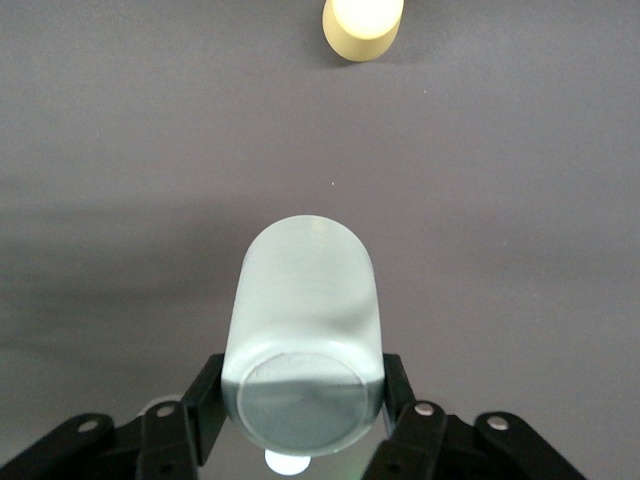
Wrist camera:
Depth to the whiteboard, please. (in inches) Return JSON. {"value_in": null}
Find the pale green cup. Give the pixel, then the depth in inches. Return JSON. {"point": [305, 336], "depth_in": 5.0}
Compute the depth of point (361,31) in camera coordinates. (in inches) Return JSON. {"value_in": 12.3}
